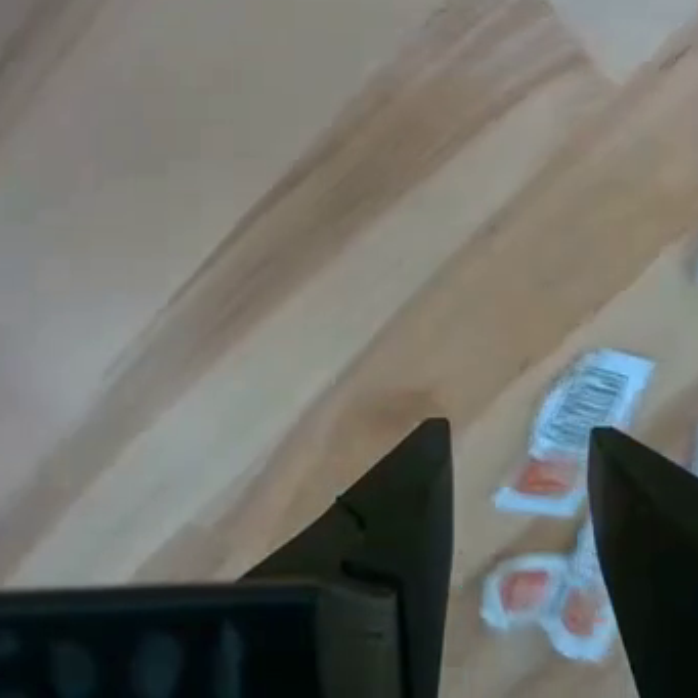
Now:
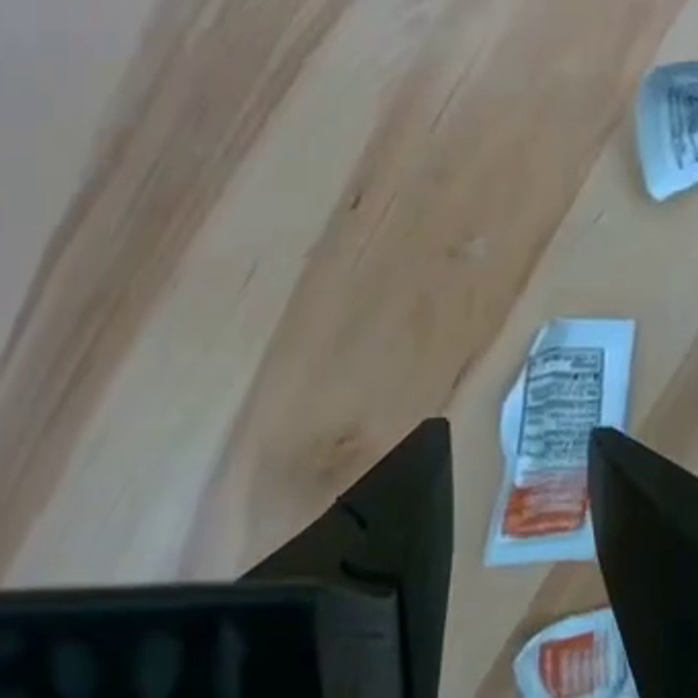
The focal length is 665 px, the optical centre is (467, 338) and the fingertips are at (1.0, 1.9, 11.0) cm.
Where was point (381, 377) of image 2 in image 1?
[463, 359]
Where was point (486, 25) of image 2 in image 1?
[627, 130]
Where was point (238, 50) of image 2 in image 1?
[442, 104]
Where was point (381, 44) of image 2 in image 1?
[543, 127]
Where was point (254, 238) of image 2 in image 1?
[404, 243]
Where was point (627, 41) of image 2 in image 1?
out of view
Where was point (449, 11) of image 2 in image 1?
[602, 113]
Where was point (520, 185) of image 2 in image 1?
[611, 249]
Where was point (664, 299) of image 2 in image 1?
[680, 352]
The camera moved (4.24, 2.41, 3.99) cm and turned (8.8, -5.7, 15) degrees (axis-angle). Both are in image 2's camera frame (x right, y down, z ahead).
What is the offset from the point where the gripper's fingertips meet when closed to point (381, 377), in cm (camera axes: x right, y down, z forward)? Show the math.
Same point in image 1: (463, 359)
Lens distortion: small
With the camera's turn undone = (463, 359) rotated by (-8.8, 5.7, -15) degrees = (548, 453)
Parallax in x = 548 − 381 = 167 px
Pixels from centre = 548 − 467 = 81 px
Depth = (focal length × move right − pixels from centre × move ahead) / parallax = (665 × 4.24 − 81 × 3.99) / 167 = (2819.6 − 323.19) / 167 = 2496.41 / 167 = 14.9 cm
Right of the camera = (x − centre x) × depth / focal length = (381 − 467) × 14.9 / 665 = -1.9 cm
Down from the camera = (y − centre y) × depth / focal length = (377 − 338) × 14.9 / 665 = 0.9 cm
From the fingertips = (right, down, depth) − fingertips = (-1.9, 0.9, 14.9) − (1.0, 1.9, 11.0) = (-2.9, -1.0, 3.9) cm
Between the fingers? no
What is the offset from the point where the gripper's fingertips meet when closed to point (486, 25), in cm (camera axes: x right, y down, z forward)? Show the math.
Same point in image 1: (627, 130)
Lens distortion: small
With the camera's turn undone = (627, 130) rotated by (-8.8, 5.7, -15) degrees = (644, 191)
Parallax in y = 191 − 25 = 166 px
Pixels from centre = 191 − 338 = -147 px
Depth = (focal length × move down − pixels from centre × move ahead) / parallax = (665 × 2.41 − (-147) × 3.99) / 166 = (1602.65 − (-586.53)) / 166 = 2189.18 / 166 = 13.2 cm
Right of the camera = (x − centre x) × depth / focal length = (486 − 467) × 13.2 / 665 = 0.4 cm
Down from the camera = (y − centre y) × depth / focal length = (25 − 338) × 13.2 / 665 = -6.2 cm
From the fingertips = (right, down, depth) − fingertips = (0.4, -6.2, 13.2) − (1.0, 1.9, 11.0) = (-0.6, -8.1, 2.2) cm
Between the fingers? no
